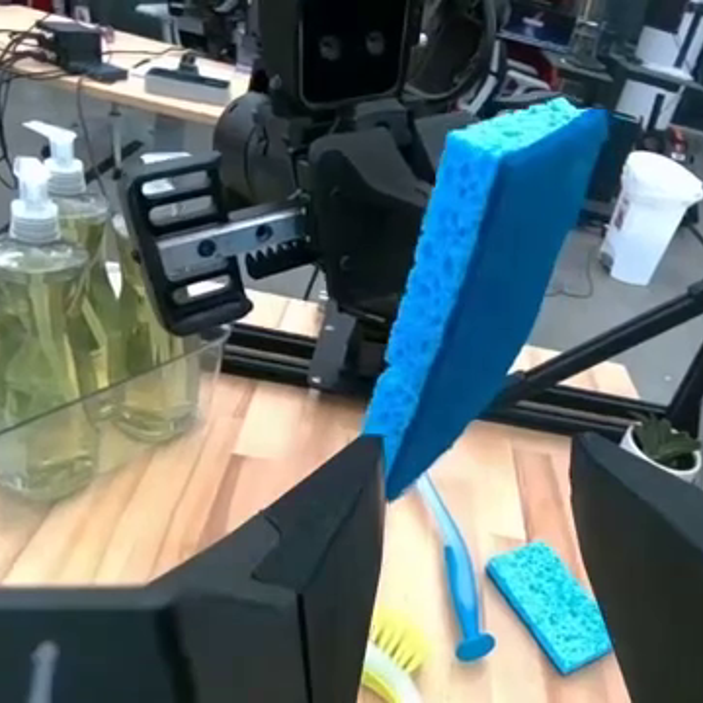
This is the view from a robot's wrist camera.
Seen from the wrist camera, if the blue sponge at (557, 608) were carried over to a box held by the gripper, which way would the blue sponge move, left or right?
Left
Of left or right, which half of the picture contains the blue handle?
Right
